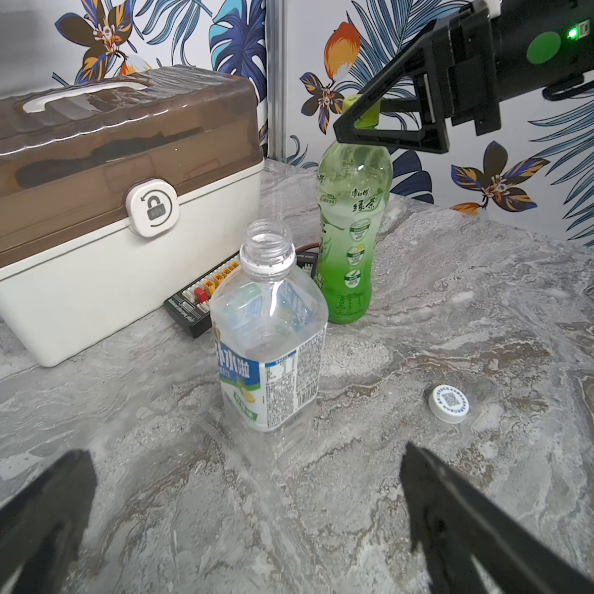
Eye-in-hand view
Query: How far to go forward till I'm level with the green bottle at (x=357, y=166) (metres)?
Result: Looks like 0.235 m.
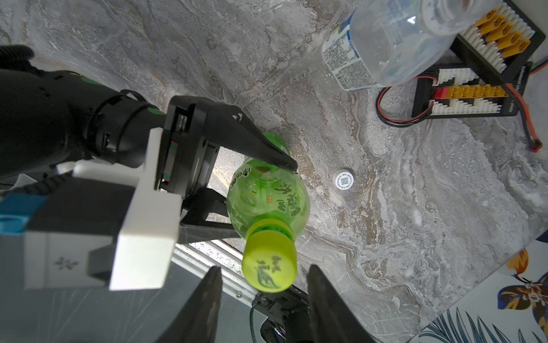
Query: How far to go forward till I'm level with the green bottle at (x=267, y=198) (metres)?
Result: Looks like 0.043 m.
